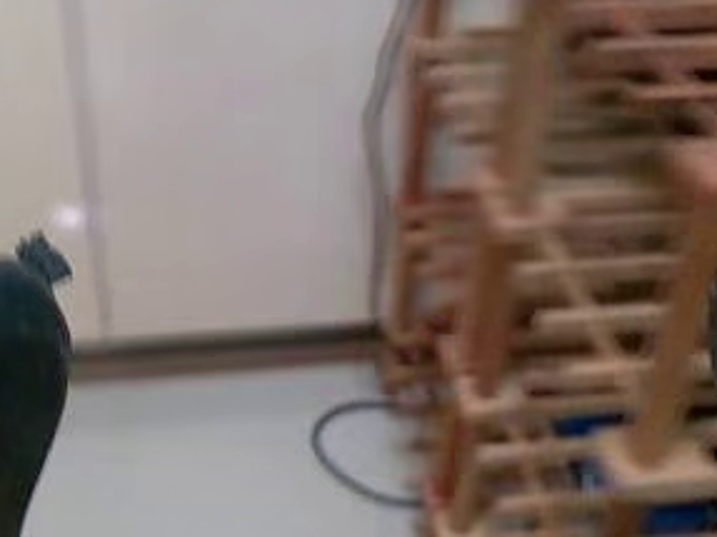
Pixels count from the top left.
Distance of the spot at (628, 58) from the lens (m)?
0.480 metres
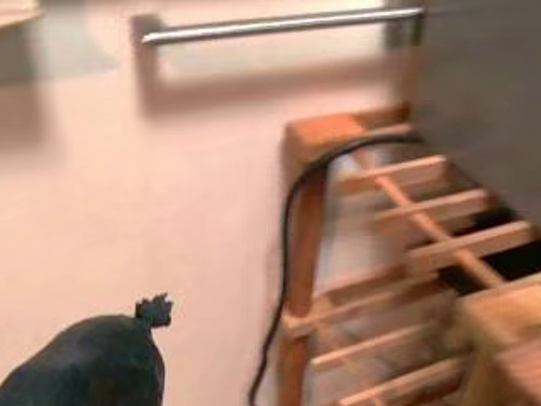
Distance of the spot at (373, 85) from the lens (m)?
0.506 metres
